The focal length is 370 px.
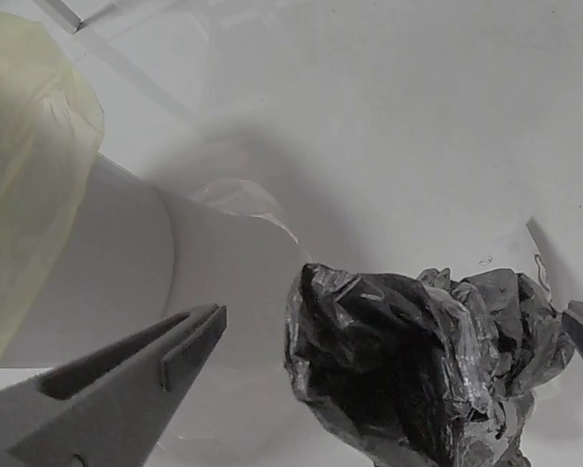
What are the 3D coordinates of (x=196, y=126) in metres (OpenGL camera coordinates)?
(-0.101, 0.105, -0.375)

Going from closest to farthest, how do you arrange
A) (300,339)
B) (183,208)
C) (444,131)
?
(300,339) < (444,131) < (183,208)

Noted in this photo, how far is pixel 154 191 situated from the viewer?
36.2 cm

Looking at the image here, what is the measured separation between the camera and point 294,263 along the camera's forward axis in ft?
0.97

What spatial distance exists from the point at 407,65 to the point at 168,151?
0.26 m

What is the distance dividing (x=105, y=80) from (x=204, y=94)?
0.20m

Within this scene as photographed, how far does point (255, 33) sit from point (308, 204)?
21.4 centimetres

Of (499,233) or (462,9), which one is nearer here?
(499,233)

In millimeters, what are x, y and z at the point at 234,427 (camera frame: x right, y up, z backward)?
(-49, -151, -291)

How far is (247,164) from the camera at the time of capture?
0.34 m

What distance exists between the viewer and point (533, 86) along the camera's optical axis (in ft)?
0.76

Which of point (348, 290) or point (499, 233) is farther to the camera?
point (499, 233)

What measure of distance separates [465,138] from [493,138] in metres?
0.02

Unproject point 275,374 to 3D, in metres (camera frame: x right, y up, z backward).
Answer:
(-0.014, -0.105, -0.284)

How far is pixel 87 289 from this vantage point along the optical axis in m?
0.25

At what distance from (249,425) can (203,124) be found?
0.896 ft

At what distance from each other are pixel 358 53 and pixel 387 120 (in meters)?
0.08

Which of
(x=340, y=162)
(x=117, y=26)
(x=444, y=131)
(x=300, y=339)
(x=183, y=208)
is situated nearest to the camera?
(x=300, y=339)

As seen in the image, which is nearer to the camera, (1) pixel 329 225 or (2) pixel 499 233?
(2) pixel 499 233

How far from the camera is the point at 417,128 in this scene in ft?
0.89

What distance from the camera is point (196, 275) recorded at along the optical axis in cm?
33.3

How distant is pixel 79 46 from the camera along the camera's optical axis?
548mm

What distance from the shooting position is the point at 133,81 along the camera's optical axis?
44.7cm
